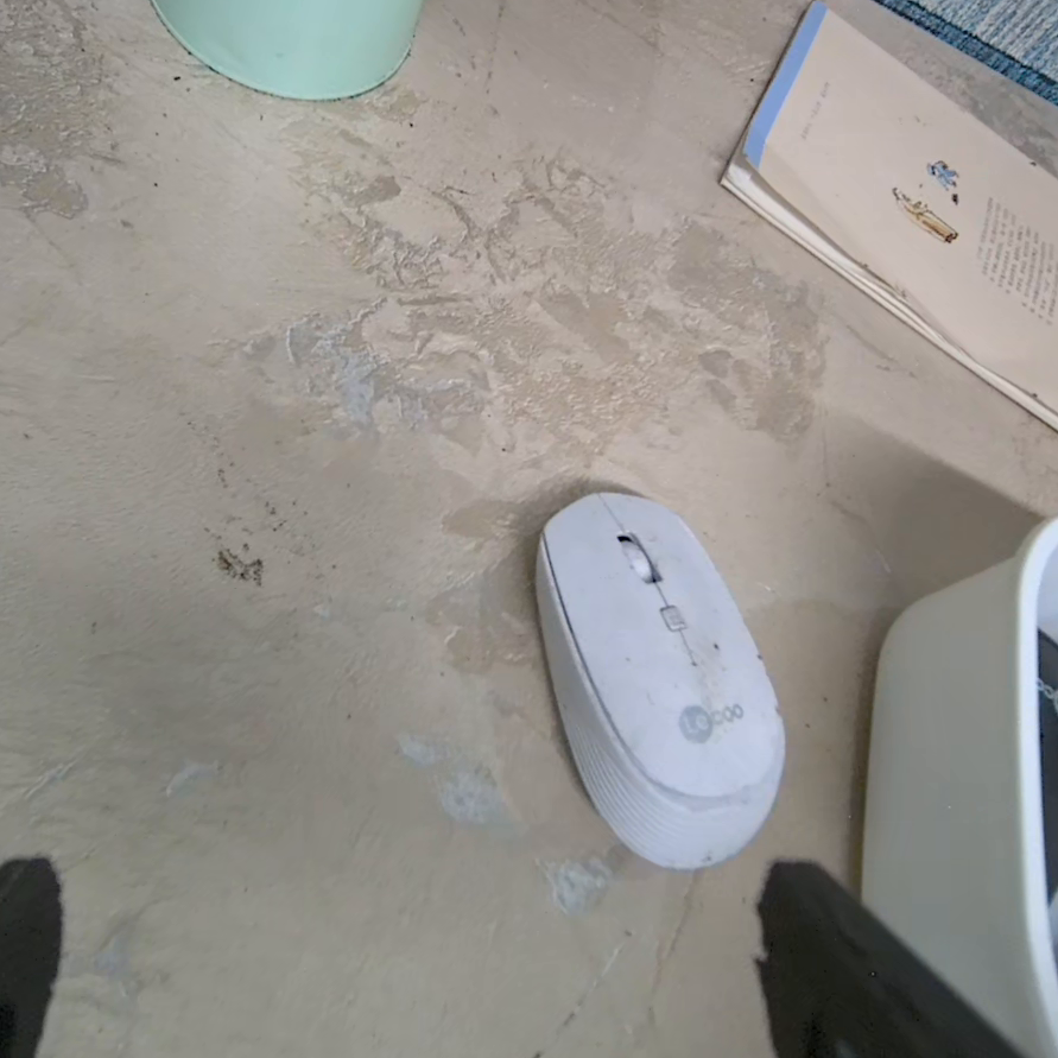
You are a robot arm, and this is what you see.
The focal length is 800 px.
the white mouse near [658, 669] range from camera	0.21m.
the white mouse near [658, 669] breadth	0.06m.
